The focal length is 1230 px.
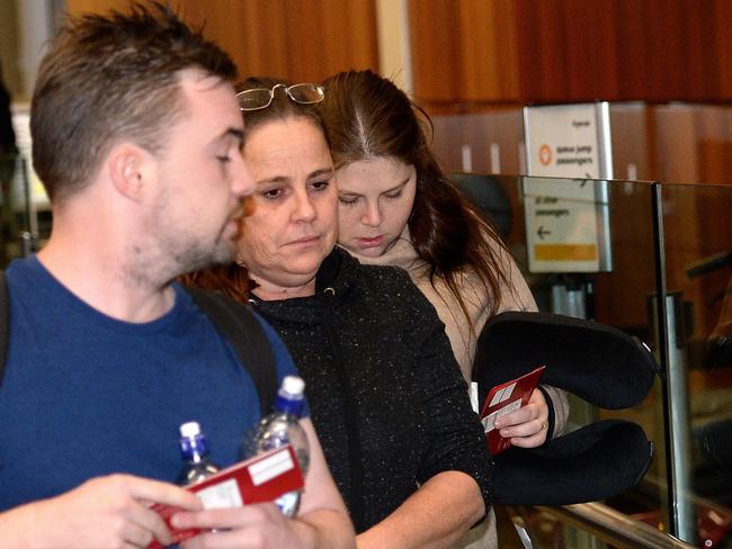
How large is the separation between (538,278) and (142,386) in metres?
2.55

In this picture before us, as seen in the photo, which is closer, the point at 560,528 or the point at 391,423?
the point at 391,423

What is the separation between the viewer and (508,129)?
6.44 metres

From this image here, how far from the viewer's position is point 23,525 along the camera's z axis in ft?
4.60

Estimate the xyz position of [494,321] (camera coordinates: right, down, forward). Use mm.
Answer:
(255, 93, 2432)

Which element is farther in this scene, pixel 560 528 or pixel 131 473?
pixel 560 528

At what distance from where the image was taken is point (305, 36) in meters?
5.47

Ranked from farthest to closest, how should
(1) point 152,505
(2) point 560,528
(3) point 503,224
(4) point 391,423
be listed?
(3) point 503,224
(2) point 560,528
(4) point 391,423
(1) point 152,505

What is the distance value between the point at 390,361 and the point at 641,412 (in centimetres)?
140

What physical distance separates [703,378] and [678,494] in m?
0.31

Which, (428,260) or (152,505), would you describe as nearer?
(152,505)

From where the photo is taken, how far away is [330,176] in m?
2.13

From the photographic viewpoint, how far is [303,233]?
2.07 metres

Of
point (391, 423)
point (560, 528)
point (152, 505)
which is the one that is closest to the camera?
point (152, 505)

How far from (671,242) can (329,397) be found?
1.47 metres

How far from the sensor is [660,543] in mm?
2576

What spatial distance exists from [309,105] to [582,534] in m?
1.71

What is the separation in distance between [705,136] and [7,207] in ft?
11.6

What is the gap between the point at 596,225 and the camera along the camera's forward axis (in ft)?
12.3

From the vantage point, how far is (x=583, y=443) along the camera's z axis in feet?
8.19

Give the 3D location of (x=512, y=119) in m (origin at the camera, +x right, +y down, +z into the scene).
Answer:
(0.77, -0.81, 6.42)

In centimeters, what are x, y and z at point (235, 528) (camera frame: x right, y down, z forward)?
(-16, 30, 147)

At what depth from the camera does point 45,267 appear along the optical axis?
1.58 metres
